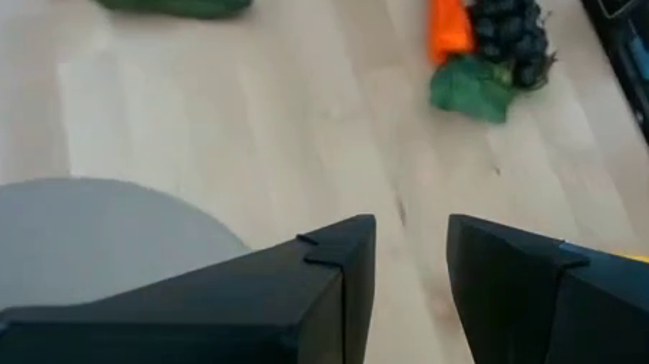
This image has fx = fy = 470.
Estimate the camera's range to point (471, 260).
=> About 9.1 cm.
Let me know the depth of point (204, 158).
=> The camera is 38.2 cm from point (204, 158).
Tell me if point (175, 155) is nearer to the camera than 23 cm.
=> no
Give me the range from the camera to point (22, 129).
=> 38.6 cm, roughly.
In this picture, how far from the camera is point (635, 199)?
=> I'd estimate 37.6 cm.
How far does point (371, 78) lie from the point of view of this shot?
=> That's 39.9 cm.
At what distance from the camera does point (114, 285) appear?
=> 36.0 cm or so.
